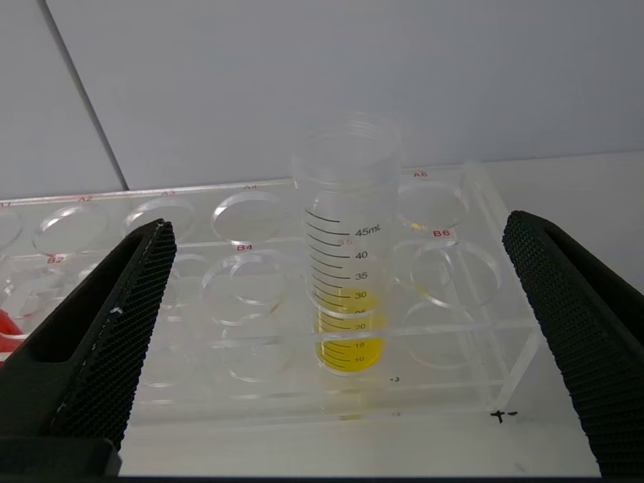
Please report the distance between the lens and point (624,29).
Options: 41.2 centimeters | 66.1 centimeters | 106.1 centimeters | 25.7 centimeters
=> 25.7 centimeters
Which is further off, point (195,450) or point (223,170)?
Options: point (223,170) | point (195,450)
=> point (223,170)
Less than 8.2 centimeters from the camera: is that where point (487,363) is?
Options: Yes | No
=> No
How far is point (100,190) away from point (642,249)?
Options: 106.5 centimeters | 61.0 centimeters | 34.9 centimeters | 20.0 centimeters
=> 34.9 centimeters
What's the depth of point (642,249) in this frame?
Options: 25.1 centimeters | 12.6 centimeters
=> 25.1 centimeters
